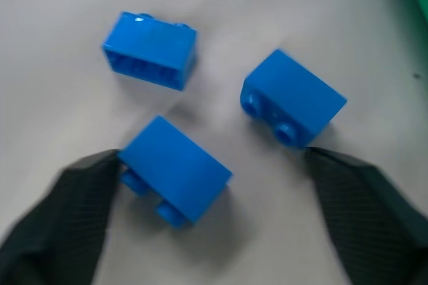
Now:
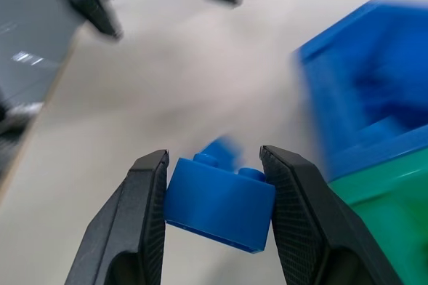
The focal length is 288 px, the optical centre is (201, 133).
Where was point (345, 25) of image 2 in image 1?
out of view
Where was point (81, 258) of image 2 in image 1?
on the gripper
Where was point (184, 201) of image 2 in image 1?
moved
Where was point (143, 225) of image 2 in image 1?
on the gripper
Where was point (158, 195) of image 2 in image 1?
on the gripper
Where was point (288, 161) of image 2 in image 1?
on the gripper
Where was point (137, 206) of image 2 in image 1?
on the gripper
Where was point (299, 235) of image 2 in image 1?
on the gripper
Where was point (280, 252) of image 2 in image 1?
on the gripper
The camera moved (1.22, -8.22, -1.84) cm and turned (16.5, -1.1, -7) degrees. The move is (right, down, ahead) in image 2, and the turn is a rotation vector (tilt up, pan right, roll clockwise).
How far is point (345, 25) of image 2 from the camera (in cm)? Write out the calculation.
In image 1: out of view, so can't triangulate
Depth ≈ 20.1 cm
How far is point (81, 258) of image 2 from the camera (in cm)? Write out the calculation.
In image 1: it moves with the camera, so can't triangulate
Depth ≈ 5.9 cm
